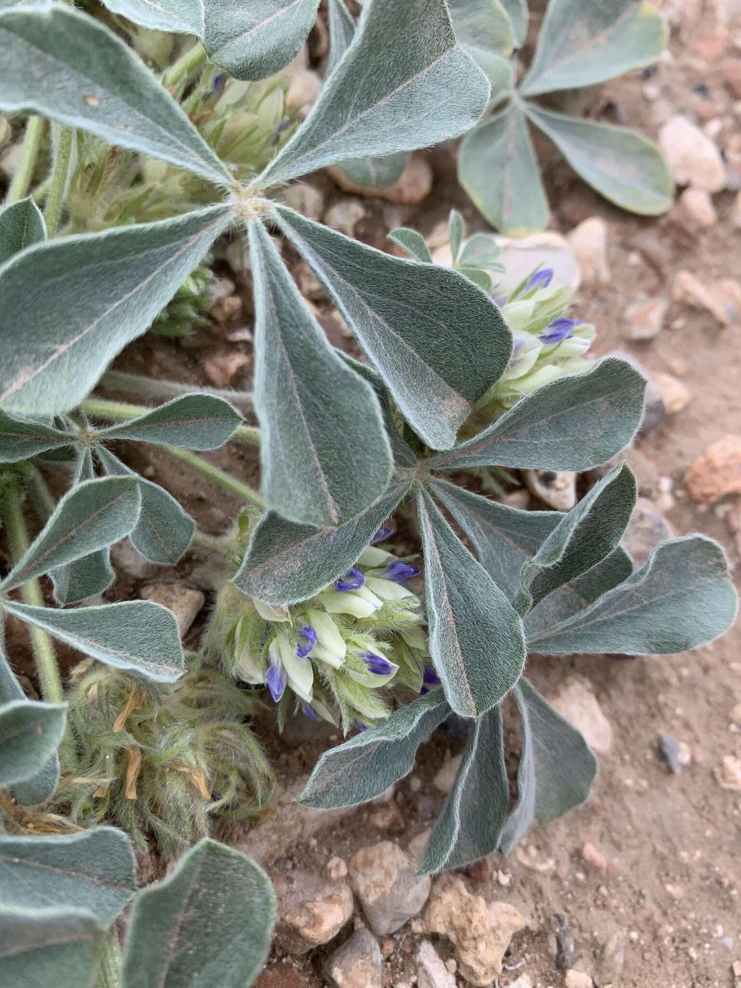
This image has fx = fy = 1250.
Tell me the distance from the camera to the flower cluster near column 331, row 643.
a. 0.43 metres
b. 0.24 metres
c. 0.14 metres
c. 0.14 metres
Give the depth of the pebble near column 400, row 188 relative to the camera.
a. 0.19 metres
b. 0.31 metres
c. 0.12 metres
a. 0.19 metres
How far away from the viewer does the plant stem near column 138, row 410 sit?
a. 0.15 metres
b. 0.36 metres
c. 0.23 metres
a. 0.15 metres
